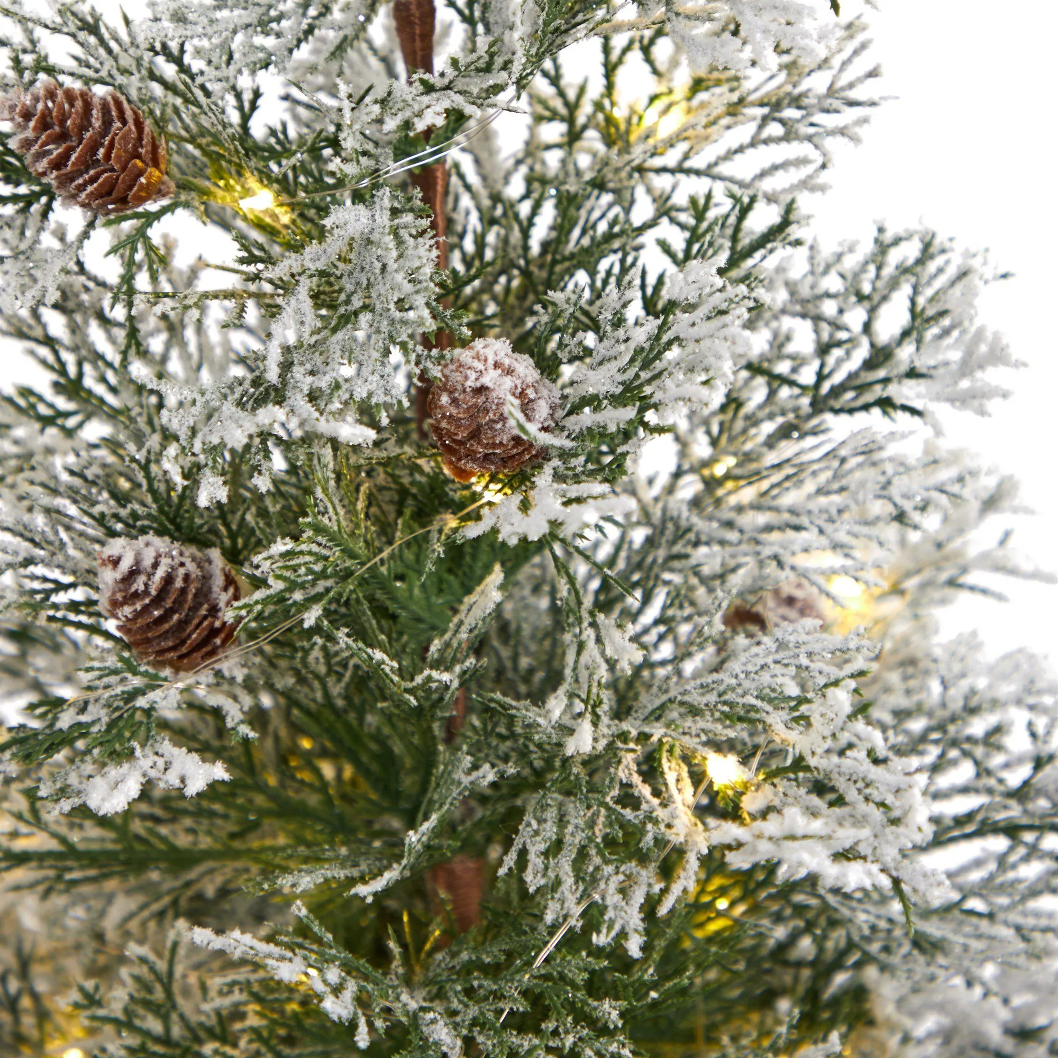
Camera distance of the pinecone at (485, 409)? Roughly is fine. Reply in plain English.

The camera sees the pinecone at (485, 409) at a depth of 14 in.

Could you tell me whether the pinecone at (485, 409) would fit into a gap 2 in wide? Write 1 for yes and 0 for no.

1

